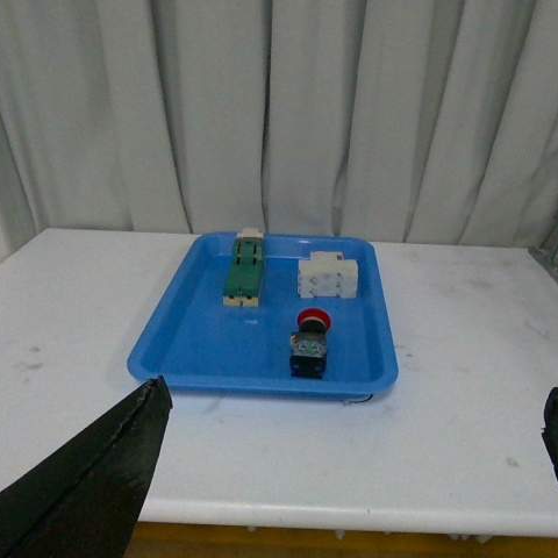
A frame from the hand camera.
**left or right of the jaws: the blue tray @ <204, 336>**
Left.

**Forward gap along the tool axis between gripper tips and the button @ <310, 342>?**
0.306 m from the fingertips.

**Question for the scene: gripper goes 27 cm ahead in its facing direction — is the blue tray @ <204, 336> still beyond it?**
yes

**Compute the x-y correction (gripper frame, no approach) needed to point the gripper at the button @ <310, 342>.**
Move 0.005 m left and 0.219 m down.

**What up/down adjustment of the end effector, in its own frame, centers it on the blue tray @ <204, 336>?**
Shift 0.246 m down.

